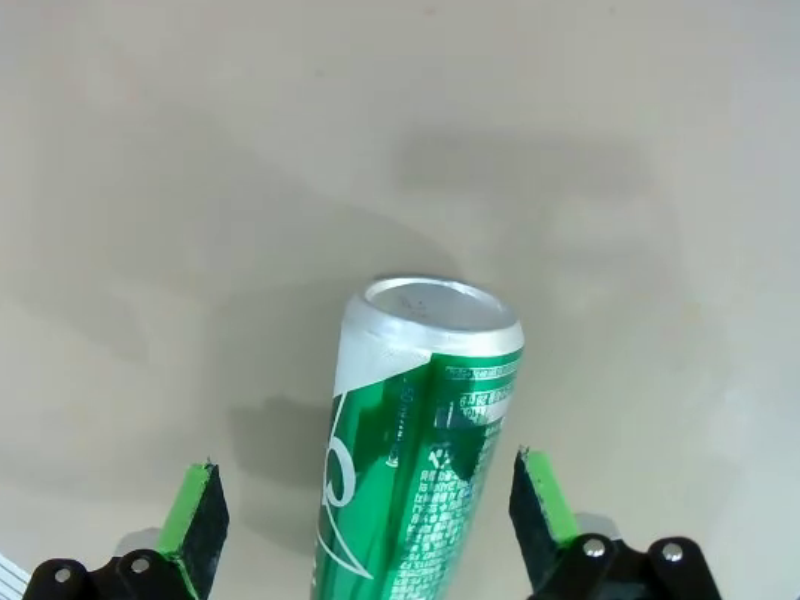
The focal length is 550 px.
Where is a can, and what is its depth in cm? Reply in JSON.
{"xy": [431, 346], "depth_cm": 13.1}
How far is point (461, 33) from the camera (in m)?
0.151
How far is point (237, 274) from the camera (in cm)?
18.0
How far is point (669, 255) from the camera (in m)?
0.165
